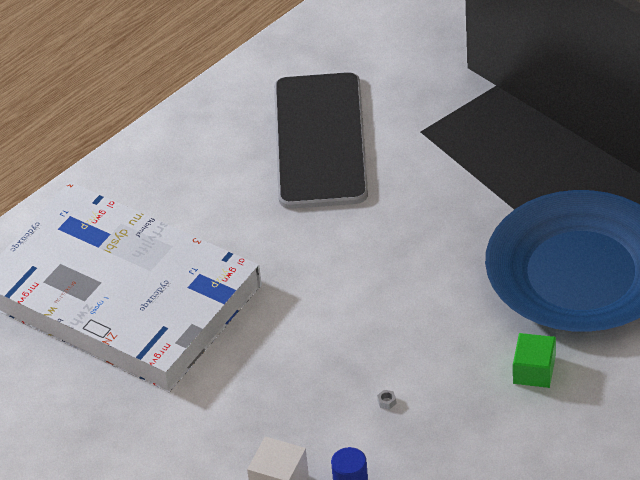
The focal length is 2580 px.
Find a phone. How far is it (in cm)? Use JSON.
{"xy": [320, 140], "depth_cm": 214.4}
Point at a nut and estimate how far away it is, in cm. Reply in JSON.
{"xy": [386, 403], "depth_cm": 194.9}
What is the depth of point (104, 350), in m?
1.995
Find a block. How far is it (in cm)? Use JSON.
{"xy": [534, 360], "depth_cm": 194.5}
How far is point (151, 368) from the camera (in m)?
1.973
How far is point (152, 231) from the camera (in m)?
2.062
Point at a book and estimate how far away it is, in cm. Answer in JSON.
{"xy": [122, 285], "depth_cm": 202.4}
